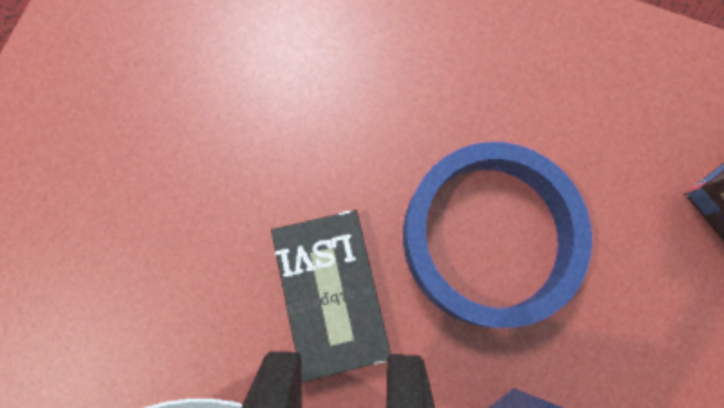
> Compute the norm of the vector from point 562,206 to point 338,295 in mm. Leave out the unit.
125
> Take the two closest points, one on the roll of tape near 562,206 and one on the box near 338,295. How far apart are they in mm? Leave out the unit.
20
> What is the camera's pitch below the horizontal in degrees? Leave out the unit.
79
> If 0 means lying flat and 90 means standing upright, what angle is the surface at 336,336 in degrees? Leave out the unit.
0
